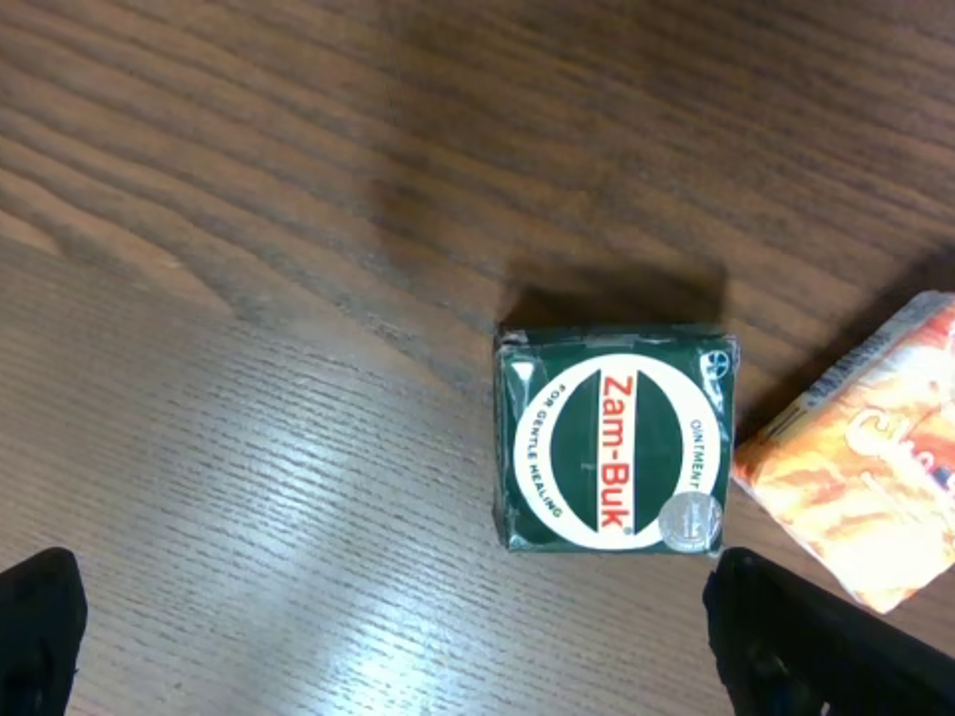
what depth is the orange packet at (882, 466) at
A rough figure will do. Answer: 17 cm.
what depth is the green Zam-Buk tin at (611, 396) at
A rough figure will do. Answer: 17 cm.
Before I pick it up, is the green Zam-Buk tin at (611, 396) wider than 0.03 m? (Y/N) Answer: Y.
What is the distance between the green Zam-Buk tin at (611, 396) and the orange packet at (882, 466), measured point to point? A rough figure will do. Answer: 7 cm.
